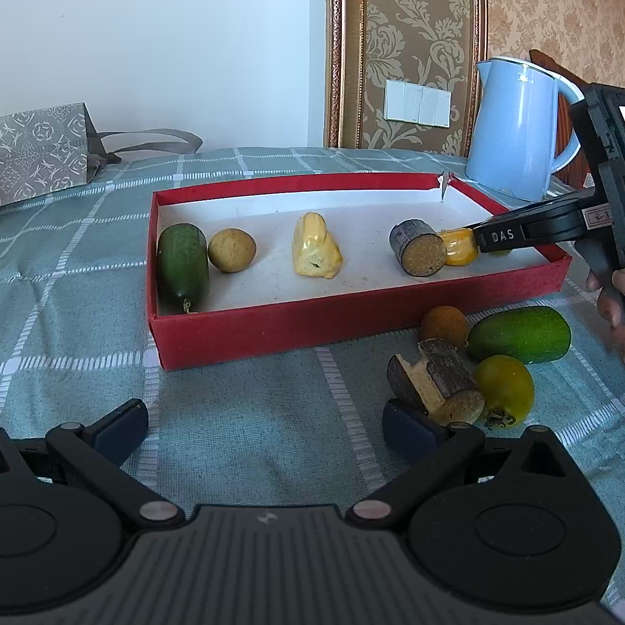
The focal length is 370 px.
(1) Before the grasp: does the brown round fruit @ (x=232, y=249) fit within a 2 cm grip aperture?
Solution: Nope.
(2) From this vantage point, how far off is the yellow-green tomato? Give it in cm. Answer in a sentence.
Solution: The image puts the yellow-green tomato at a depth of 13.3 cm.
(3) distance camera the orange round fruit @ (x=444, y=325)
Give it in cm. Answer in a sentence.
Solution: From the viewpoint of this photo, the orange round fruit @ (x=444, y=325) is 17.8 cm away.
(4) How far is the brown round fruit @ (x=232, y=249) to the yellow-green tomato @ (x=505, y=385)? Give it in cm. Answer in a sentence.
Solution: Between the brown round fruit @ (x=232, y=249) and the yellow-green tomato, the distance is 17.7 cm.
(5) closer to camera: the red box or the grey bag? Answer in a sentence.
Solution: Between the red box and the grey bag, the lens is nearest to the red box.
